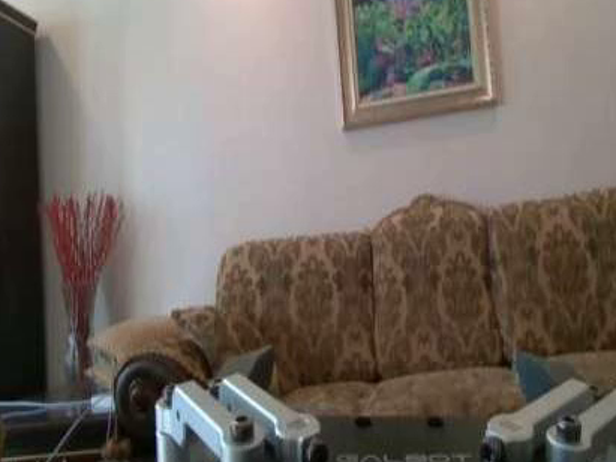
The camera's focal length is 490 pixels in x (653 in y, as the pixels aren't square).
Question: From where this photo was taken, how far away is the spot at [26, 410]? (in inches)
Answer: approximately 85.9 inches

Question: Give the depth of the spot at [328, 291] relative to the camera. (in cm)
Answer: approximately 221.6 centimetres

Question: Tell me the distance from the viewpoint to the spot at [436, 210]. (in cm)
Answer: approximately 220.3 centimetres

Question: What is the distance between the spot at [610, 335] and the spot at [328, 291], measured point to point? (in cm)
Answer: approximately 118.4 centimetres

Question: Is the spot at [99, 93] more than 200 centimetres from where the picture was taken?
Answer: yes

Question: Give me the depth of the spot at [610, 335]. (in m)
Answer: approximately 1.847 metres

